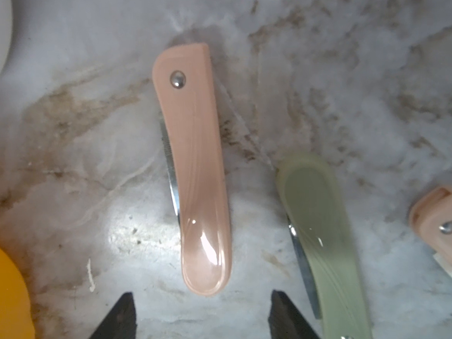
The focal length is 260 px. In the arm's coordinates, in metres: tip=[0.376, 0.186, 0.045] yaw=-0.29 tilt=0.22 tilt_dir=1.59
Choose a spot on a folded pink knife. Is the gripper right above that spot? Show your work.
Folded pink knife: at (194, 176)
Where the gripper would land: (209, 267)
Gap right in the picture ≈ -0.007 m
Gap up in the picture ≈ 0.039 m
Picture right, in the arm's axes = (cos(yaw), sin(yaw)) = (cos(-0.29), sin(-0.29)) = (0.958, -0.286)
Picture up, in the arm's axes = (-sin(yaw), cos(yaw)) = (0.286, 0.958)
Move = gap right × picture right + gap up × picture up = -0.007 × (0.958, -0.286) + 0.039 × (0.286, 0.958) = (0.004, 0.039) m
New position = tip + move = (0.376, 0.186) + (0.004, 0.039) = (0.380, 0.225) m
Distance to move = √(0.004² + 0.039²) = 0.039 m
Lined up (within 0.02 m)? 0.039 ≥ 0.02, so no
